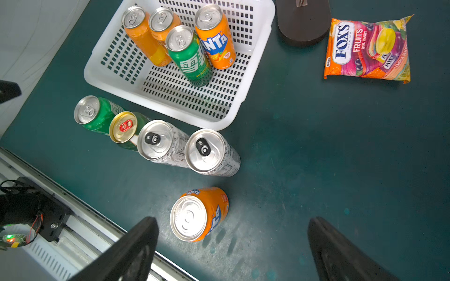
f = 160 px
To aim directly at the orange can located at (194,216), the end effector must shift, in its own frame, down.
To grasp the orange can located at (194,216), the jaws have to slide left.
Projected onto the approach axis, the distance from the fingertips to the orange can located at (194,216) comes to 9 centimetres.
